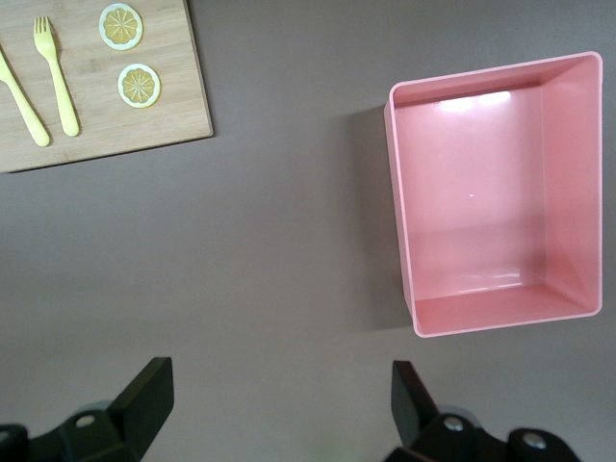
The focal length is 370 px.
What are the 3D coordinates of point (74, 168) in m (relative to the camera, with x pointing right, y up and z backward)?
(-0.354, 0.096, -0.555)

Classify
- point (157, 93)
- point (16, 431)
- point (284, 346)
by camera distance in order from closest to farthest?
point (16, 431), point (157, 93), point (284, 346)

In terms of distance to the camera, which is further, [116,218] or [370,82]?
[116,218]

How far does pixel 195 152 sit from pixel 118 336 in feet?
1.08

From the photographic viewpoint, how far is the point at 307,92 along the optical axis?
1.721 feet

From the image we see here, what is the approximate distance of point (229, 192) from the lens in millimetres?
556

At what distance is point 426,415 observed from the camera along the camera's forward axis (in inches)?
4.45

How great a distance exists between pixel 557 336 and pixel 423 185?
1.077 ft

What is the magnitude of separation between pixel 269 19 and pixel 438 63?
239 mm

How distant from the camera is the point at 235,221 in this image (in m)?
0.56

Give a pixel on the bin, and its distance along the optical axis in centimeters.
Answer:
(399, 213), 49.2 centimeters

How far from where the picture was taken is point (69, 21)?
494 mm

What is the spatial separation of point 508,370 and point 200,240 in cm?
53.4

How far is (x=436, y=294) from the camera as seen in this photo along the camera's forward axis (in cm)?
57.6

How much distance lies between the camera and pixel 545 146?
526 millimetres

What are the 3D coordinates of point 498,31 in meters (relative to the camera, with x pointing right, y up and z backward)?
(0.255, 0.274, -0.501)

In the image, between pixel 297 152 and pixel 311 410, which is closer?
pixel 297 152

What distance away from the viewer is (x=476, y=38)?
504mm
